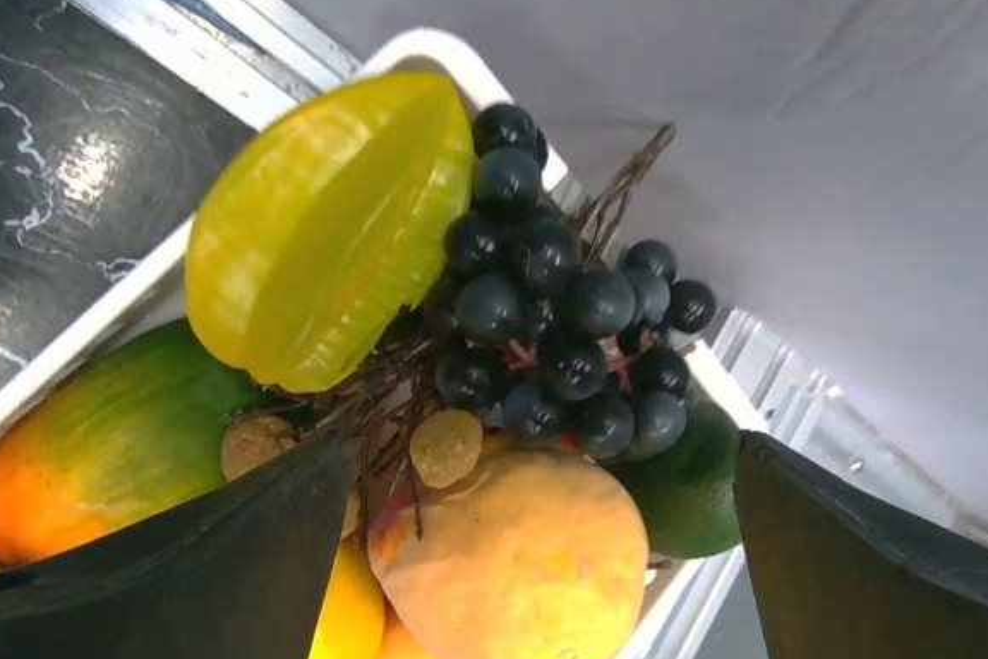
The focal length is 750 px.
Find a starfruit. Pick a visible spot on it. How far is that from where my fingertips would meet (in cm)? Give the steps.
Where the fingertips would meet: pixel (539, 448), depth ≈ 14.9 cm
Starfruit: pixel (337, 225), depth ≈ 18.9 cm
Ahead = object depth - fingertip depth = 18.9 - 14.9 = 4.0 cm
Right of the fingertips ≈ -5.2 cm
Down from the fingertips ≈ -5.1 cm
Distance = √(ahead² + right² + down²) = √(4.0² + (-5.2)² + (-5.1)²) = 8.3 cm
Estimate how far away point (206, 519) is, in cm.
9.7
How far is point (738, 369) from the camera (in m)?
0.391
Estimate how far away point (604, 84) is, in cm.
23.4
